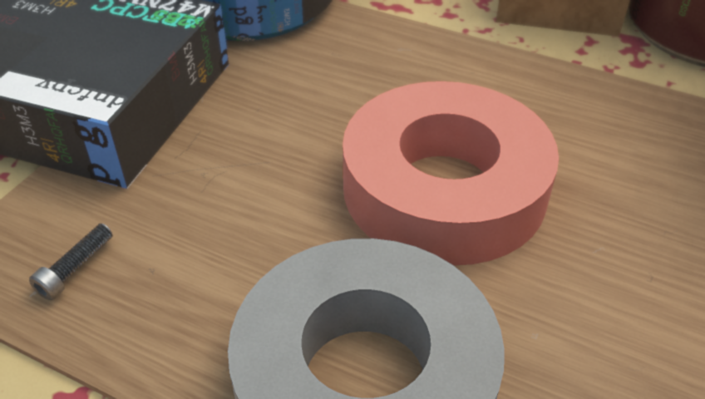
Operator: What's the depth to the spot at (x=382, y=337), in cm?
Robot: The camera is 21 centimeters from the spot at (x=382, y=337).
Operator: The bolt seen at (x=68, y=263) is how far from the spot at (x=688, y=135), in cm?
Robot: Close to 21 centimeters.
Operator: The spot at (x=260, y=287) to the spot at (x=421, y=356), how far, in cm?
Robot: Straight line: 5 centimeters.
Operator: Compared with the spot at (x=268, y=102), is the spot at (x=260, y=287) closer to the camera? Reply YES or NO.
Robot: YES.
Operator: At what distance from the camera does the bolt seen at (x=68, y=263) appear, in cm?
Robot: It's roughly 22 centimeters from the lens.
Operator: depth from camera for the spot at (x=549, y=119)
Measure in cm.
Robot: Somewhere near 28 centimeters.
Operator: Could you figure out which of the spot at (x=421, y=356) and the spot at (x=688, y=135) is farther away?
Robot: The spot at (x=688, y=135) sits farther back.
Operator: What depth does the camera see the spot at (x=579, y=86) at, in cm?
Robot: The camera is 29 centimeters from the spot at (x=579, y=86).
